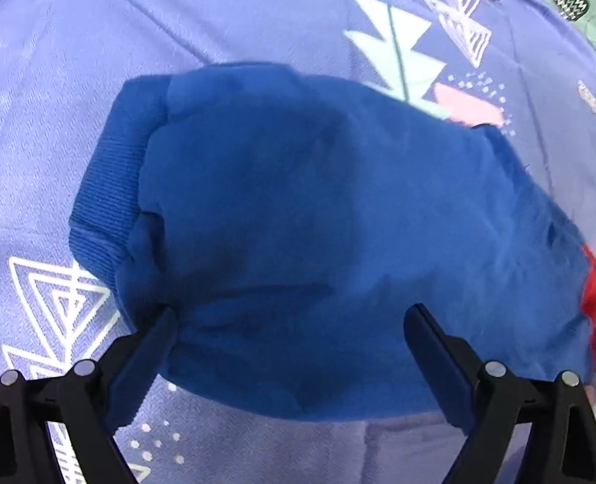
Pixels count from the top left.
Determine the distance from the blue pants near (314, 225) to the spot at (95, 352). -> 131 mm
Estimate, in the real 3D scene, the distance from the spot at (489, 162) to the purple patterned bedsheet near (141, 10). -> 276 mm
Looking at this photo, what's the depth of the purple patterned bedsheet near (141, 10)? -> 143 mm
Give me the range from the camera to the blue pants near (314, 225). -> 136 mm
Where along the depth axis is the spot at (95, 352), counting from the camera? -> 124 mm
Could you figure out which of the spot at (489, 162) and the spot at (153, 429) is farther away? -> the spot at (489, 162)
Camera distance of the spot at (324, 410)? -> 128 mm
